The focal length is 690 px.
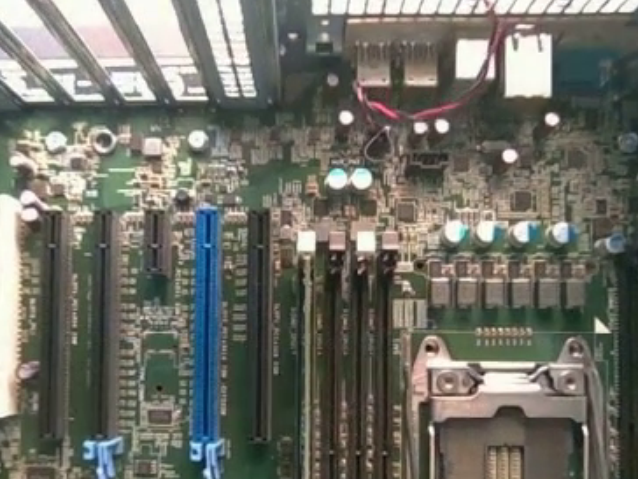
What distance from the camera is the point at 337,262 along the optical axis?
0.27 metres

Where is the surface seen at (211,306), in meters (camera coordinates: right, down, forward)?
(-0.042, 0.026, 0.265)

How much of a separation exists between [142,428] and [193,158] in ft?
0.36

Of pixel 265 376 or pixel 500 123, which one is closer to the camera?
pixel 265 376

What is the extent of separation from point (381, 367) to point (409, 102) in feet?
0.35

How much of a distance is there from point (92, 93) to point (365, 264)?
125 millimetres

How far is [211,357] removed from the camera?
0.26 m

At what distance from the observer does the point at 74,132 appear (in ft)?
0.93

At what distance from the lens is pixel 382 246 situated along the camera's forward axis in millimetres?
261

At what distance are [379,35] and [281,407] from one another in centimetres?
14.7

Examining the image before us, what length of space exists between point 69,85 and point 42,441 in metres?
0.14

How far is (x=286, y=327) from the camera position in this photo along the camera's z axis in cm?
27.4

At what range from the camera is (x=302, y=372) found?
0.27 m

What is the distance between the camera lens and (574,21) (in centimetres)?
26.0

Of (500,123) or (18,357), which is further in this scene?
(500,123)

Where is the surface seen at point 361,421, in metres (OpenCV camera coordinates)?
(0.017, 0.072, 0.267)

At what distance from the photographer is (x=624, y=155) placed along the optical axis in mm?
289

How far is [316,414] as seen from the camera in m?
0.27

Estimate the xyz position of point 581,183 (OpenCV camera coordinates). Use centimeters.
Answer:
(10.4, -2.2, 28.7)

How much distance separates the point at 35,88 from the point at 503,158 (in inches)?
7.15
